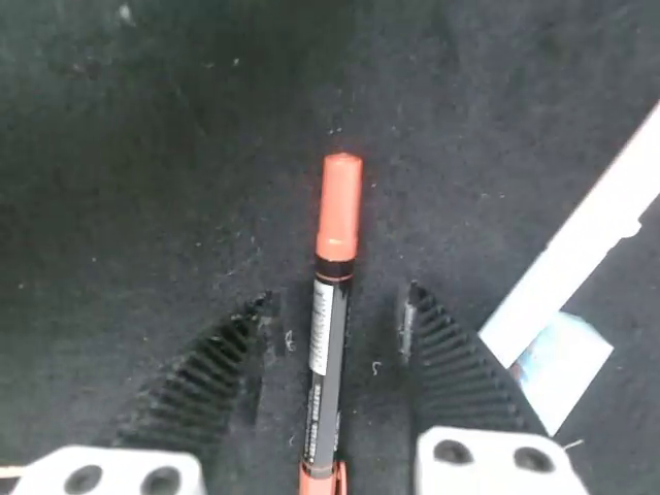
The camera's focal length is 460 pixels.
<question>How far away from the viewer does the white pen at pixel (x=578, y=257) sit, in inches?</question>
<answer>5 in</answer>
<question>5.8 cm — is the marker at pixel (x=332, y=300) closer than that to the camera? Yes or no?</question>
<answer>No</answer>
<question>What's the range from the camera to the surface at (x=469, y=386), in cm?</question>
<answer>10 cm</answer>
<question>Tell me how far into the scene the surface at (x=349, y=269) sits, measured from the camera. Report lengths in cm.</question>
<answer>13 cm</answer>
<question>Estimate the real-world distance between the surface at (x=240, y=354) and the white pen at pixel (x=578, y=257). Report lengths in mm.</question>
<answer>90 mm</answer>
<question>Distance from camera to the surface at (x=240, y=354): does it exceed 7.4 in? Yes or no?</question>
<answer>No</answer>
